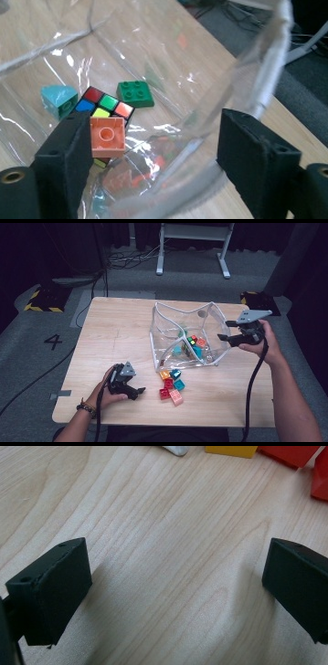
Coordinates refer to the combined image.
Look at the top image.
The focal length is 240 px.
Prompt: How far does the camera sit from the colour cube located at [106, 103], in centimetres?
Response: Estimated at 25.4 cm.

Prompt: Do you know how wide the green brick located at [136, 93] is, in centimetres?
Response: I'd estimate 4.6 cm.

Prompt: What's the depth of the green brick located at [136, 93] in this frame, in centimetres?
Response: It's 31.7 cm away.

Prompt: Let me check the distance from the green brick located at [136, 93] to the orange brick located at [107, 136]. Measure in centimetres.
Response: Approximately 11.2 cm.

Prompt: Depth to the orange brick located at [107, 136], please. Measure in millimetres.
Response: About 218 mm from the camera.

